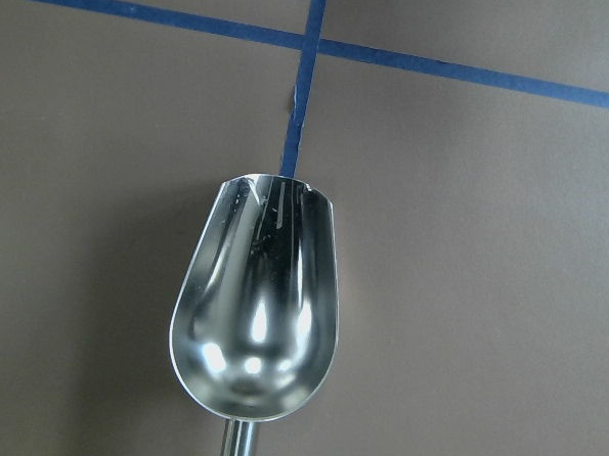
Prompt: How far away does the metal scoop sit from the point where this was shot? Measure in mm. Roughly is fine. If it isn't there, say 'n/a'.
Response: Approximately 290 millimeters

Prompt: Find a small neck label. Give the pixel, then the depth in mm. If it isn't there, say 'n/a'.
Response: n/a

